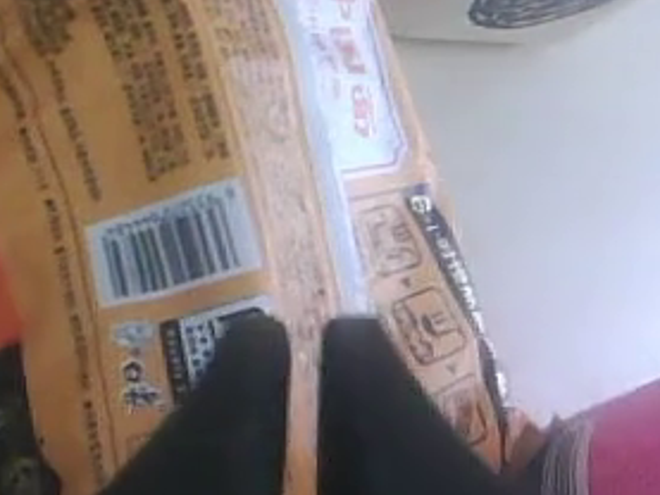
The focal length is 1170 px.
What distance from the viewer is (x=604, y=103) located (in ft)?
1.446

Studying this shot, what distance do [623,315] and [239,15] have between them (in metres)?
0.206

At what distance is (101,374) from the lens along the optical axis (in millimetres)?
219

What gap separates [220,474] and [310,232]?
0.499 ft

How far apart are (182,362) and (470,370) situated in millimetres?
79

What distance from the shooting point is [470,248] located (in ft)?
1.173

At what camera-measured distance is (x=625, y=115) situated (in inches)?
17.58

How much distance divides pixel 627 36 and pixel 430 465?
417 mm

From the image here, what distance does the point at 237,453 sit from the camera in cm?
8.9

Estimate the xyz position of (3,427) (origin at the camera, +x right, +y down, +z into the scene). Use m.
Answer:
(-0.061, 0.033, 0.226)

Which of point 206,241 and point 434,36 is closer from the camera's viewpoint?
point 206,241

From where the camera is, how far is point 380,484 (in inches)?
3.33

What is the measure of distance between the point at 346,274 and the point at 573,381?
13.8 centimetres

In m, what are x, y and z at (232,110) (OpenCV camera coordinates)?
(-0.019, -0.026, 0.222)

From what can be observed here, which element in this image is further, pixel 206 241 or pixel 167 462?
pixel 206 241

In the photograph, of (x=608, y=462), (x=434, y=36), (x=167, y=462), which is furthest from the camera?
(x=434, y=36)

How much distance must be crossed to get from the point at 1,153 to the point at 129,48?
3.1 cm

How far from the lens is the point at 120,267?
8.79 inches

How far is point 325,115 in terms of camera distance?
251mm

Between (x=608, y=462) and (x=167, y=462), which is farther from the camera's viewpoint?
(x=608, y=462)

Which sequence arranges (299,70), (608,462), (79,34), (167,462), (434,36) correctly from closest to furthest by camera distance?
(167,462) < (79,34) < (299,70) < (608,462) < (434,36)

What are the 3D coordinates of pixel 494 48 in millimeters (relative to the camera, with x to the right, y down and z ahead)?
(59, -71, 414)

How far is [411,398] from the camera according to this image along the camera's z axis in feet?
0.319
